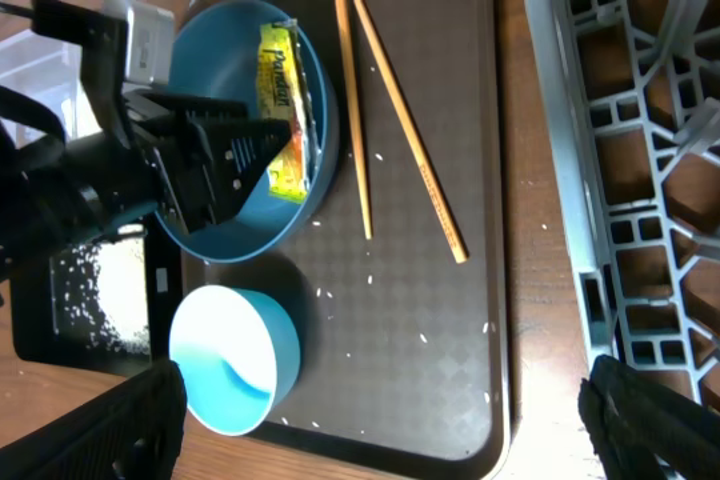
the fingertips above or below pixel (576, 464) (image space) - above
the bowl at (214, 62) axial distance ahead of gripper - 12.8 in
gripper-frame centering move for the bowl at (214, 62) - left by 5.6 in and up by 2.2 in
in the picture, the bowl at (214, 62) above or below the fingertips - above
